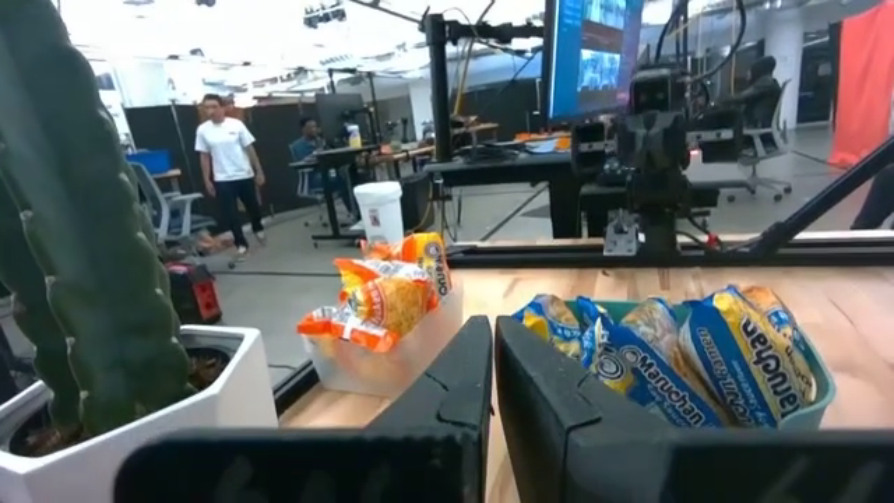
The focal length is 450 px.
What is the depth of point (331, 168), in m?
4.91
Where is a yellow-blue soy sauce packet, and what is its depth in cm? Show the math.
Pixel: (731, 341)
Edge pixels: (708, 382), (776, 331)
Size in the image = √((776 - 708)² + (382 - 331)²) = 85 px
Actual size ≈ 5.4 cm
Depth = focal length × actual size / size in the image = 450 × 5.4 / 85 = 28.6 cm
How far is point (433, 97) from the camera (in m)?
1.27
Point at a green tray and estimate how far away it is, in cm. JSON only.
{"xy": [812, 414], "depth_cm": 25.8}
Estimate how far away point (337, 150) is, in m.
4.67
